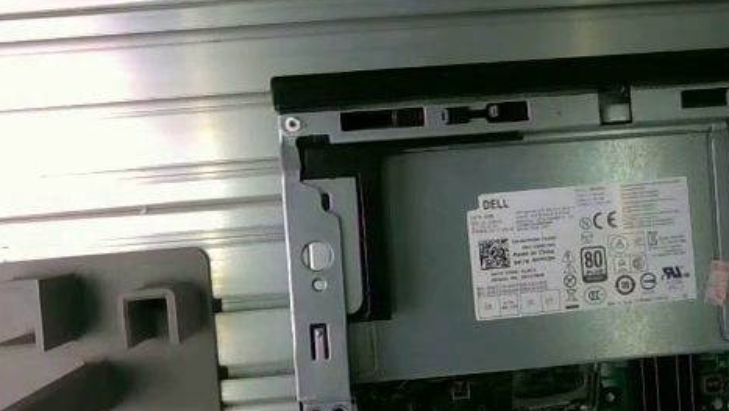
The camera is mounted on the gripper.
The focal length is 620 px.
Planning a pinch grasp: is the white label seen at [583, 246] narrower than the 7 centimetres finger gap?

Yes.

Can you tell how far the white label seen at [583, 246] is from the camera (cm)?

Close to 21.1 centimetres.

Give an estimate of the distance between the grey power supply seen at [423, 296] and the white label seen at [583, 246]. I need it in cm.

The distance is about 5.7 centimetres.

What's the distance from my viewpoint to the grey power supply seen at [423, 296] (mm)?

Roughly 209 millimetres from the viewpoint.

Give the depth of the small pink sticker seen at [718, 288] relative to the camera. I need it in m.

About 0.213 metres from the camera.

